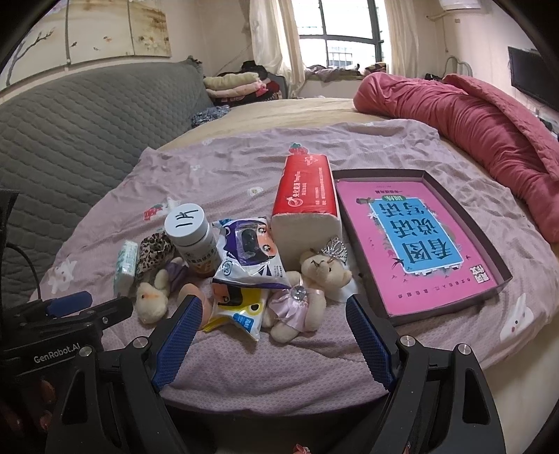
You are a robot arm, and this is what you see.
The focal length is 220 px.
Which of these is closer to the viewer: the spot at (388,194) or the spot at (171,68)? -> The spot at (388,194).
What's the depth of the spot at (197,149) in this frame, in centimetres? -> Close to 67.9 centimeters.
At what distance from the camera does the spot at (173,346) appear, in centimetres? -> It's 7.4 centimeters away.
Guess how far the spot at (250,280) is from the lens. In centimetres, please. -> Approximately 19.7 centimeters.
